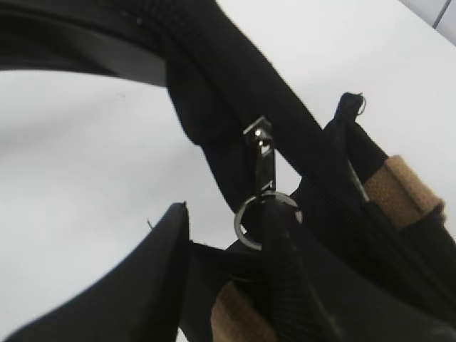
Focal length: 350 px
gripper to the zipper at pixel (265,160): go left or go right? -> Right
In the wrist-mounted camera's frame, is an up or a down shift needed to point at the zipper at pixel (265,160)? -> Up
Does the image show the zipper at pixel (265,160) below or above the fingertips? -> Above
